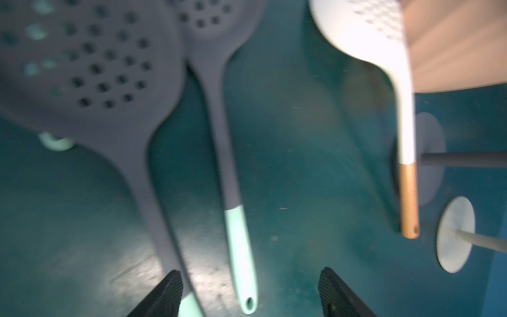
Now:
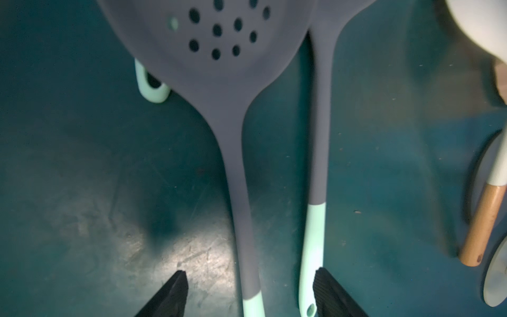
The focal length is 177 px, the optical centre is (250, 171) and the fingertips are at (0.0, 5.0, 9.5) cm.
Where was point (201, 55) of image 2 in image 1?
[90, 108]
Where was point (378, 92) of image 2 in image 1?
[281, 104]
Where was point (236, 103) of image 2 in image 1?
[134, 138]
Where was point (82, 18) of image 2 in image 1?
out of view
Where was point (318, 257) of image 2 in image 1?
[245, 255]
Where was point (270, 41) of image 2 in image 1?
[155, 85]
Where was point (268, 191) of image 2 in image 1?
[187, 205]
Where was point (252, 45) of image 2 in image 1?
[139, 91]
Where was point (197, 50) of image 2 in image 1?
[86, 105]
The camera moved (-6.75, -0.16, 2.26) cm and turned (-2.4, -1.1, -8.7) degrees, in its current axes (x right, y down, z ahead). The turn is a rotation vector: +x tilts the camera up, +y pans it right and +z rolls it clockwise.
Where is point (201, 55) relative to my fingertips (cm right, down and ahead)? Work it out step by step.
Match in image 1: (90, 108)
Lens distortion: small
Corrected for the turn = (90, 108) rotated by (2.4, 1.1, 8.7) degrees = (105, 77)
Parallax in x = 105 - 201 = -96 px
Pixels from centre = 105 - 250 = -145 px
Depth = (focal length · move right - pixels from centre · move ahead) / parallax = (177 · (-6.75) - (-145) · 2.26) / (-96) = (-1194.75 - (-327.7)) / (-96) = -867.05 / (-96) = 9.0 cm
Right of the camera ≈ -2.5 cm
Down from the camera ≈ -5.5 cm
From the fingertips = (right, down, depth) - fingertips = (-2.5, -5.5, 9.0) - (0.0, 5.0, 9.5) = (-2.5, -10.5, -0.5) cm
Would closing now pinch that exact spot? no
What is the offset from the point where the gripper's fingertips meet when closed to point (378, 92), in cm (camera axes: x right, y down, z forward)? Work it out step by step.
Match in image 1: (281, 104)
Lens distortion: small
Corrected for the turn = (281, 104) rotated by (2.4, 1.1, 8.7) degrees = (296, 101)
Parallax in x = 296 - 378 = -82 px
Pixels from centre = 296 - 250 = 46 px
Depth = (focal length · move right - pixels from centre · move ahead) / parallax = (177 · (-6.75) - 46 · 2.26) / (-82) = (-1194.75 - 103.96) / (-82) = -1298.71 / (-82) = 15.8 cm
Right of the camera ≈ 11.5 cm
Down from the camera ≈ -6.6 cm
From the fingertips = (right, down, depth) - fingertips = (11.5, -6.6, 15.8) - (0.0, 5.0, 9.5) = (11.5, -11.6, 6.3) cm
Would closing now pinch that exact spot? no
